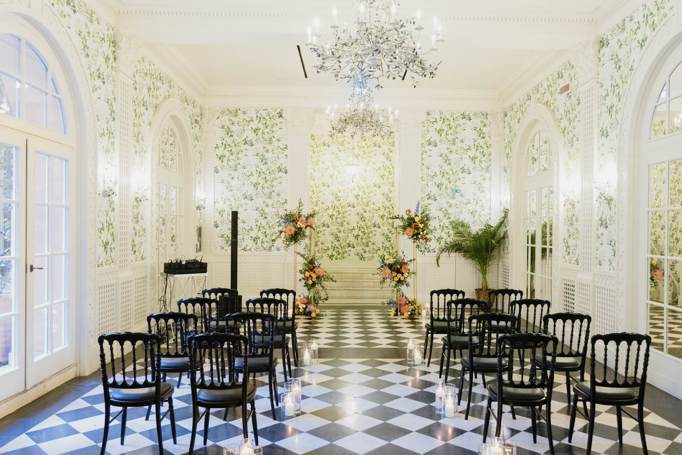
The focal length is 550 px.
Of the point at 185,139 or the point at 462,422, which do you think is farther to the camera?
the point at 185,139

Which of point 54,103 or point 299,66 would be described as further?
point 299,66

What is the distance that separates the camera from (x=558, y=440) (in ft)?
13.2

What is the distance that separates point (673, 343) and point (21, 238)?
19.8 feet

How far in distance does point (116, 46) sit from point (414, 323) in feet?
19.5

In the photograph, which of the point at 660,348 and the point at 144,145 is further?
the point at 144,145

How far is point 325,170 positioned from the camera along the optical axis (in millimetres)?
13169

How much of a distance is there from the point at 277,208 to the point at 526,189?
470 centimetres

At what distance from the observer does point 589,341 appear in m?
6.74

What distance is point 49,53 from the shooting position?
535cm

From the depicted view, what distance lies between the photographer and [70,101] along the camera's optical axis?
5739mm

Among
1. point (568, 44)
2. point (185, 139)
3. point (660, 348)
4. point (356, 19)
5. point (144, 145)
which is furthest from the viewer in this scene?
point (185, 139)

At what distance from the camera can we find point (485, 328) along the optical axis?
513cm

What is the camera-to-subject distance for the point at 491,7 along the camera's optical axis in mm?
6351

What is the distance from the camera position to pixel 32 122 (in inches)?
203

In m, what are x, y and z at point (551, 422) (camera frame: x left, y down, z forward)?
(-1.59, 1.48, 4.08)

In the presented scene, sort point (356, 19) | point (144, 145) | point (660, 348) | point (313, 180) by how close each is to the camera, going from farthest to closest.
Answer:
1. point (313, 180)
2. point (144, 145)
3. point (660, 348)
4. point (356, 19)

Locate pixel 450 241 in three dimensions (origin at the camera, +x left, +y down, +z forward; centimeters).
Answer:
(-215, 27, 1060)

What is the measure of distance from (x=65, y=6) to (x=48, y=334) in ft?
10.4

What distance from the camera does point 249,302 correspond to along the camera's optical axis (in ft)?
19.1

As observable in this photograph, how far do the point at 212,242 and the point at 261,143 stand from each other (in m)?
2.14

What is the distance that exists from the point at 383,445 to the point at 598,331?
3572mm

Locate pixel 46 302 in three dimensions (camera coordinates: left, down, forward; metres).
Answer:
(2.80, 0.71, 5.45)
